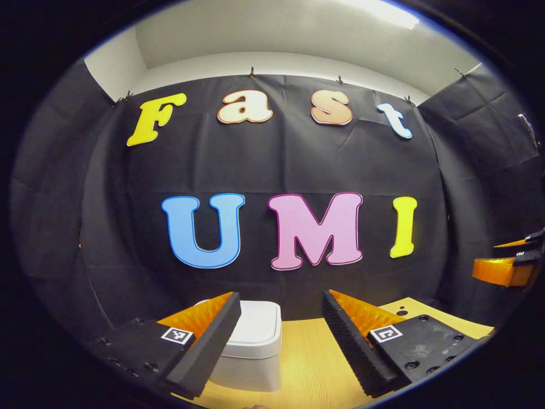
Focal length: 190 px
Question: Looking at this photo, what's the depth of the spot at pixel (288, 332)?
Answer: Roughly 55.9 centimeters.

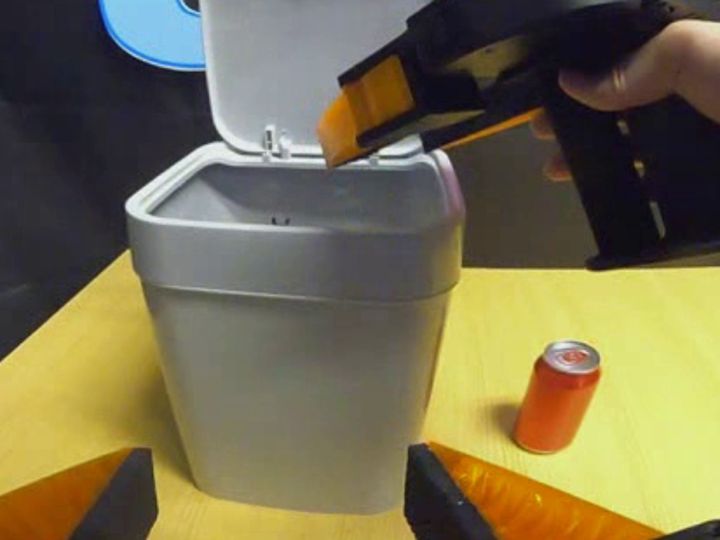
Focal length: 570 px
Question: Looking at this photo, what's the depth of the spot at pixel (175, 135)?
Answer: Roughly 70.4 centimeters.

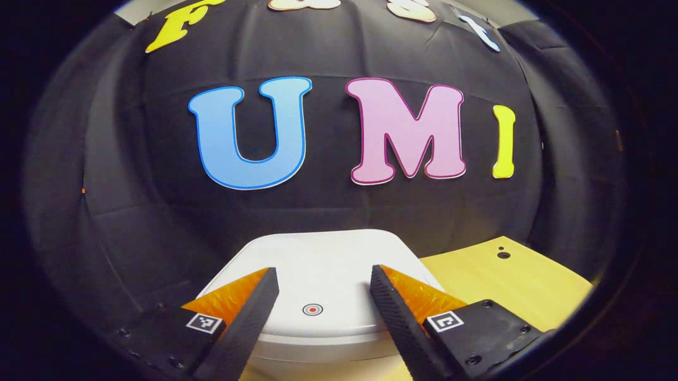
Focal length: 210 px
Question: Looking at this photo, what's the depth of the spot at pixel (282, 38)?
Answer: Roughly 37.1 centimeters.

